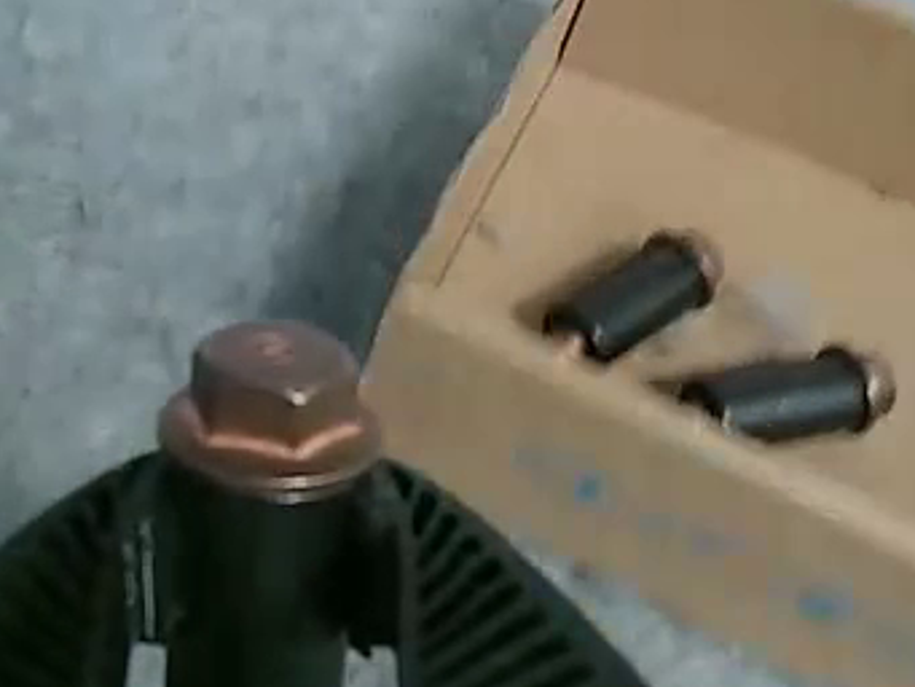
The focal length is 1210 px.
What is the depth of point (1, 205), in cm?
27.5
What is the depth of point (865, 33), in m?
0.296
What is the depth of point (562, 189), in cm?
30.6
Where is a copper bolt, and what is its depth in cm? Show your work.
Pixel: (269, 417)
Opposite edges: (241, 490), (321, 331)
Apparent size = √((321 − 241)² + (490 − 331)²) = 178 px
Physical size ≈ 1.7 cm
Distance from the camera = focal length × physical size / apparent size = 1210 × 1.7 / 178 = 11.6 cm
